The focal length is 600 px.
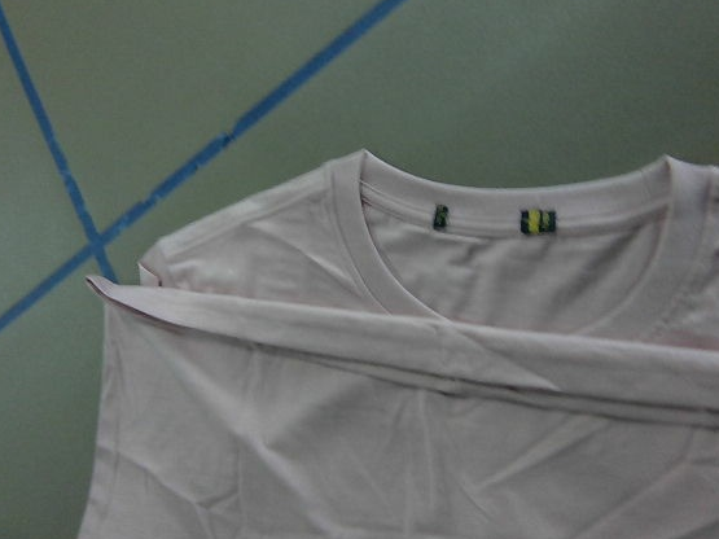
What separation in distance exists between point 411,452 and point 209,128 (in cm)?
23.7

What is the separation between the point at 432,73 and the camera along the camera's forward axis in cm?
33.0

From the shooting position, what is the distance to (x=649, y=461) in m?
0.279

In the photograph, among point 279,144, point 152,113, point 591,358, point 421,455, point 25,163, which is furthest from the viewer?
point 25,163

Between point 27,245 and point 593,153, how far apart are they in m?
0.399

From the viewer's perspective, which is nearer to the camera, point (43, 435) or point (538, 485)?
point (538, 485)

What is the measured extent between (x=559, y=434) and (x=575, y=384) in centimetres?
2.6

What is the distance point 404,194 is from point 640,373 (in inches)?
5.85

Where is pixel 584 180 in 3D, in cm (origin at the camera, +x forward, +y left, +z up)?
(29.6, -11.2, 4.4)

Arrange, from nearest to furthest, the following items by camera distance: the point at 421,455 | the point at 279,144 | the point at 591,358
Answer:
the point at 591,358 → the point at 421,455 → the point at 279,144

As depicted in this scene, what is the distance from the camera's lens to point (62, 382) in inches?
16.78

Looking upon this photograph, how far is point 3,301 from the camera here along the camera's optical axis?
457 millimetres

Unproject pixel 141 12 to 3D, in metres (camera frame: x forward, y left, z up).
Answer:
(0.418, 0.153, 0.181)

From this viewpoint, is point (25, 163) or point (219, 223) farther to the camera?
point (25, 163)

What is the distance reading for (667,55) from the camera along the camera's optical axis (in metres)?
0.284

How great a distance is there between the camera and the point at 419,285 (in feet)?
1.072

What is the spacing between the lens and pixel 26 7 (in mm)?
467

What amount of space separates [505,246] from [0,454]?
1.302 feet

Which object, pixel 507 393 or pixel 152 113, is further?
pixel 152 113

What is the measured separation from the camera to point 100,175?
1.394ft

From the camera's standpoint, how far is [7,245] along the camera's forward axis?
0.459 metres

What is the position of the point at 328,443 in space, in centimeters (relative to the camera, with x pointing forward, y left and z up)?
(34.3, 1.8, -9.9)

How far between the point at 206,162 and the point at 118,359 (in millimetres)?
146
